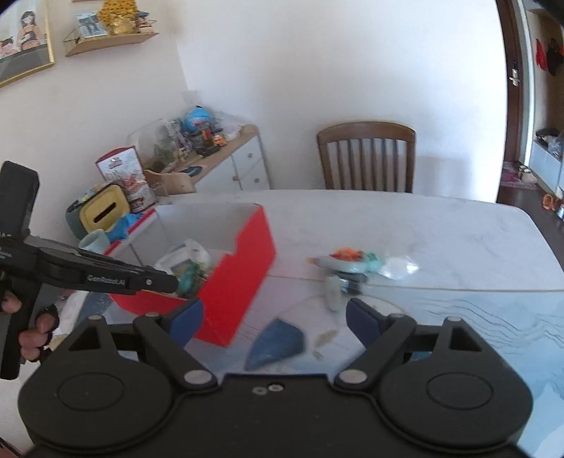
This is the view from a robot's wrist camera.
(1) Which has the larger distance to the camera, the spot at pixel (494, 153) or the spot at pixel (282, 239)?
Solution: spot at pixel (494, 153)
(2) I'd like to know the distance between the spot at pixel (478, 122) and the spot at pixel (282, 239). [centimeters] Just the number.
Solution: 113.8
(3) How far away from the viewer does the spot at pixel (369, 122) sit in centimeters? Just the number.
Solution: 103.0
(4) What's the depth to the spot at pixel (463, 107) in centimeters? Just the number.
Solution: 86.3
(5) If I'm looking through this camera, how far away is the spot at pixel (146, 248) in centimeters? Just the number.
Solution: 52.4
